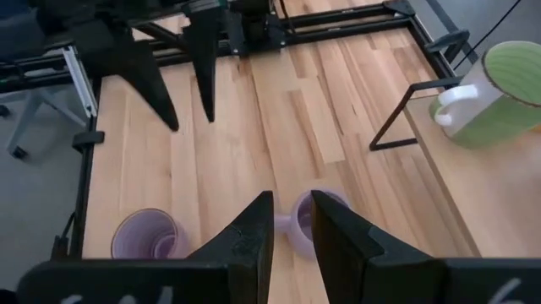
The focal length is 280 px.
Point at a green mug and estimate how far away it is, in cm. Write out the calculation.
Pixel: (487, 110)
Edges: (472, 68), (529, 128)
Apparent span = sqrt((529 - 472)^2 + (128 - 68)^2) = 83 px
Real span: about 8.3 cm
Distance from the camera = focal length * real span / apparent span = 280 * 8.3 / 83 = 28.0 cm
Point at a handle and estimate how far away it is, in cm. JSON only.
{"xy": [462, 93], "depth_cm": 28.3}
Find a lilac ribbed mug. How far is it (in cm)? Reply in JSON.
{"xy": [299, 225], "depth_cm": 36.3}
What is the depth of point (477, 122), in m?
0.297
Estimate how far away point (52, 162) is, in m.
1.450
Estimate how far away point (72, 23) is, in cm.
16.8
